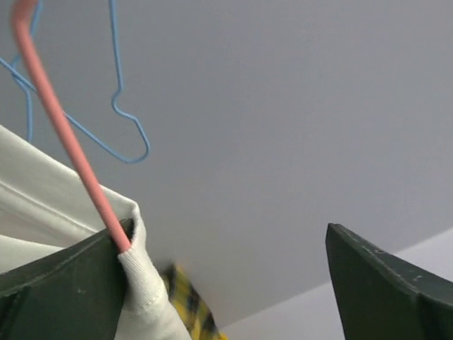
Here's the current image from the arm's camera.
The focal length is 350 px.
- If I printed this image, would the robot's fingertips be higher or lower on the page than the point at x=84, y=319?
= higher
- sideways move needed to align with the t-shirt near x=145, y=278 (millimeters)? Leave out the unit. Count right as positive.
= -31
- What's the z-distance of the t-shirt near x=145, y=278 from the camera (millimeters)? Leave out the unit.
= 127
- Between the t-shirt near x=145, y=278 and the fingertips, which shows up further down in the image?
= the t-shirt near x=145, y=278
